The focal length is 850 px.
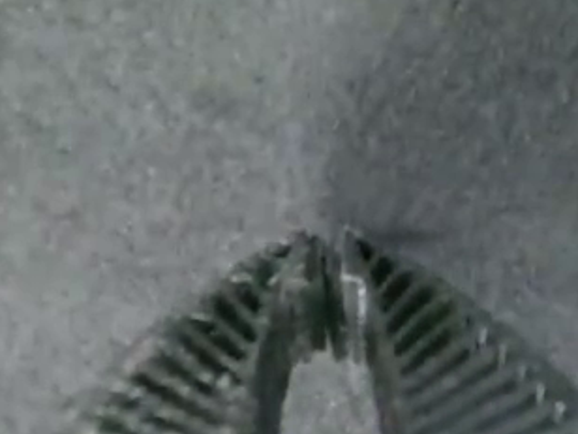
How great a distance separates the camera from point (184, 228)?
0.13 m

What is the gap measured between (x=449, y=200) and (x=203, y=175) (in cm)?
3.7

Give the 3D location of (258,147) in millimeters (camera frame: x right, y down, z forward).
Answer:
(-5, -10, 128)

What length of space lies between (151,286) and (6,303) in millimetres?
23

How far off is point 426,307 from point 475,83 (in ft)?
0.11

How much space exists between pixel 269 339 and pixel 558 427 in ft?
0.12

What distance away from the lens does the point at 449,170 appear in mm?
126

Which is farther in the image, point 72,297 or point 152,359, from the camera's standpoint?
point 72,297

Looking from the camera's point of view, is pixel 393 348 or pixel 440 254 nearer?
pixel 393 348

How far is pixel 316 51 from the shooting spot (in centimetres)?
12.2

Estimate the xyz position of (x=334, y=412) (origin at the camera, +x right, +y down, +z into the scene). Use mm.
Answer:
(8, 32, 142)

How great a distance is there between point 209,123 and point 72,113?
20 mm

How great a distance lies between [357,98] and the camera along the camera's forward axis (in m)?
0.12

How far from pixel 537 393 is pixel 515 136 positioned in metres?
0.04

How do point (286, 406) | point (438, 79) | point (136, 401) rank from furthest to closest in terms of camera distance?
point (286, 406) > point (438, 79) > point (136, 401)

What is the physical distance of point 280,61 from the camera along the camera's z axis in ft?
0.40

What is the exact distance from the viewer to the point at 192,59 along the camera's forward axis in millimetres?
124

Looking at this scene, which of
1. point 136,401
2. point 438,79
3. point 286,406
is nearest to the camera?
point 136,401

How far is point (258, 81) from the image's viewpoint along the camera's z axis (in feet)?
0.41

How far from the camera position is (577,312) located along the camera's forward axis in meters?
0.13

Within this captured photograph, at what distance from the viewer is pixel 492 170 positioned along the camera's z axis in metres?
0.12

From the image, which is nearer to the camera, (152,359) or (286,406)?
(152,359)

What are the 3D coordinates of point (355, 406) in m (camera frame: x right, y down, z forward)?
(0.011, 0.031, 0.142)
